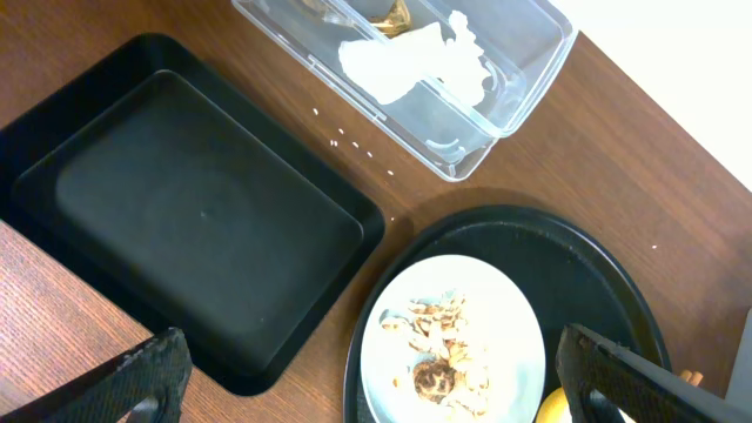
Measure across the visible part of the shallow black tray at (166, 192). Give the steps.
Real size ≈ 27.5 cm
Edge pixels: (47, 99), (326, 309)
Size in pixels = sqrt((326 - 47)^2 + (309 - 99)^2) = 349 px
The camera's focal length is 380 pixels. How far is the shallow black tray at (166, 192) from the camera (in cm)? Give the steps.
Depth = focal length * real size / size in pixels = 380 * 27.5 / 349 = 29.9 cm
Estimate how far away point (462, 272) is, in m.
0.376
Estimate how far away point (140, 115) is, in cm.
33.9
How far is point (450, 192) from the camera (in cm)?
41.3
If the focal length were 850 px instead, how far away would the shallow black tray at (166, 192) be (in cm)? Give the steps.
Depth = focal length * real size / size in pixels = 850 * 27.5 / 349 = 67.0 cm
